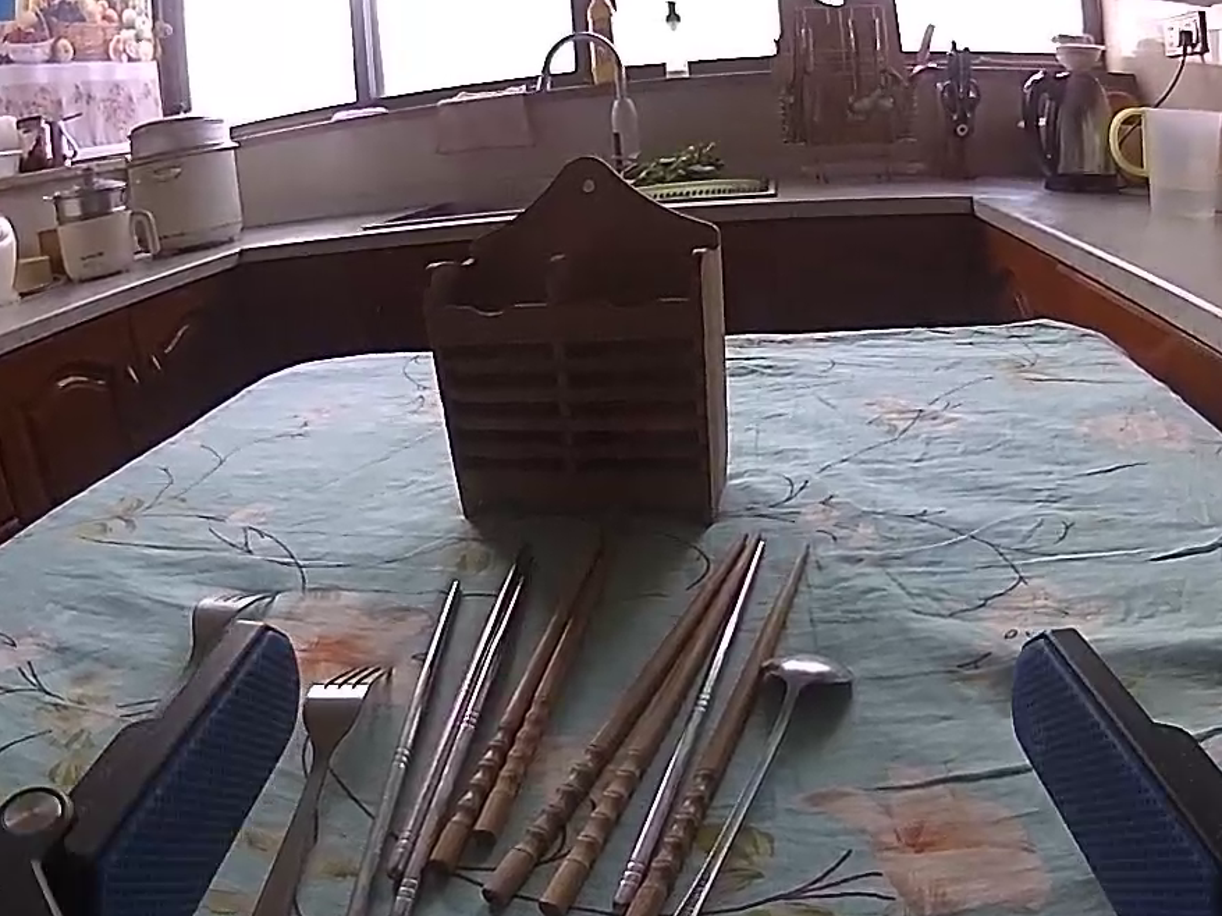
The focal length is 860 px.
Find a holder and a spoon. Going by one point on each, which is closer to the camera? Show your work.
Holder: at (582, 375), depth ≈ 43.0 cm
Spoon: at (721, 845), depth ≈ 22.6 cm
Depths: 22.6 < 43.0
Closer to the camera: spoon
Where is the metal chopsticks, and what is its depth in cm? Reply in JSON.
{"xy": [402, 753], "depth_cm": 27.4}
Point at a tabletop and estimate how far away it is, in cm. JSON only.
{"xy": [1189, 540], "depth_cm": 35.2}
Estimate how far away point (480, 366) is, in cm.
44.0
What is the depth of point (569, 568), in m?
0.401
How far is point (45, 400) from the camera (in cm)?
108.4
